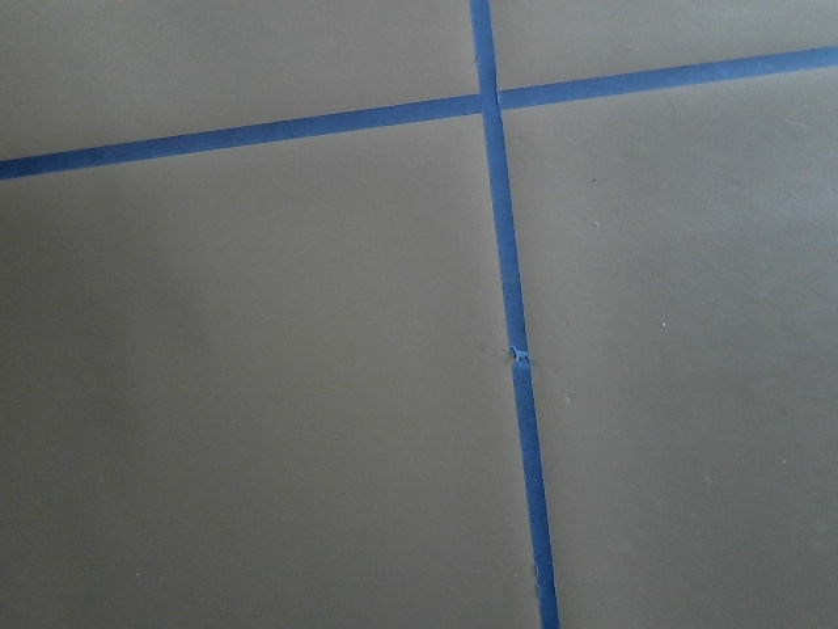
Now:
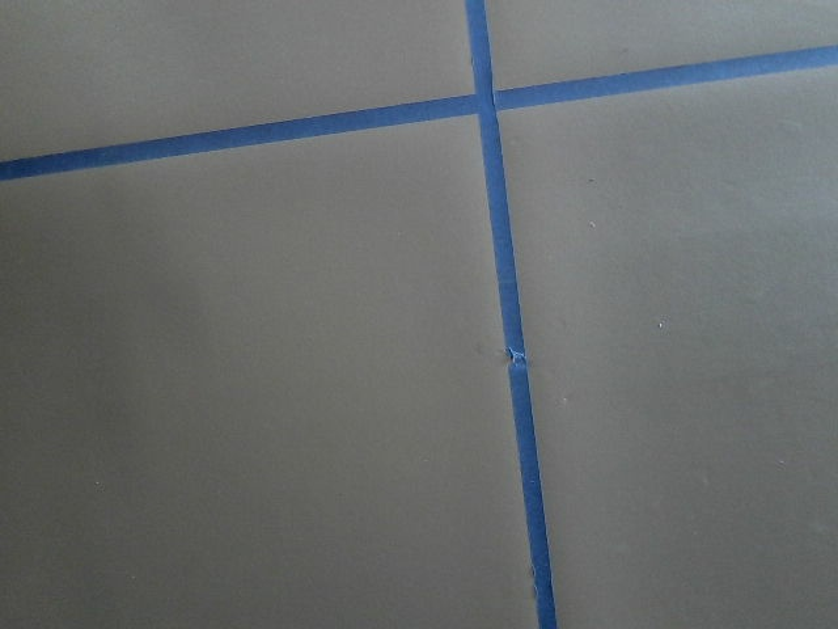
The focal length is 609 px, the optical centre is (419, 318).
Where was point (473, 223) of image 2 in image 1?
[477, 222]
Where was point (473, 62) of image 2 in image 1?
[477, 61]
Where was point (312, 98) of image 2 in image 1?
[316, 97]
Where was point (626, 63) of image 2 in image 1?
[630, 63]
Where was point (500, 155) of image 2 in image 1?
[504, 154]
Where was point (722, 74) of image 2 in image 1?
[725, 74]
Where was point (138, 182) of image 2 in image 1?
[142, 180]
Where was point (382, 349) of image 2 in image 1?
[386, 347]
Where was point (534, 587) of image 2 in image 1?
[537, 586]
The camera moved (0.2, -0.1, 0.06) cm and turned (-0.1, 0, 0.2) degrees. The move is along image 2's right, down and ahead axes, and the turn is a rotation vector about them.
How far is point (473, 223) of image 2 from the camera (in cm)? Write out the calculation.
In image 1: (477, 222)
Lens distortion: small
Without the rotation = (477, 222) rotated by (0.1, 0, -0.2) degrees = (477, 221)
Disparity in x = 477 - 473 = 4 px, too small to triangulate
Depth ~ 31.9 cm
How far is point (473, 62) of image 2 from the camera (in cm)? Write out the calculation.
In image 1: (477, 61)
Lens distortion: small
Without the rotation = (477, 61) rotated by (0.1, 0, -0.2) degrees = (476, 60)
Disparity in x = 476 - 473 = 3 px, too small to triangulate
Depth ~ 31.2 cm
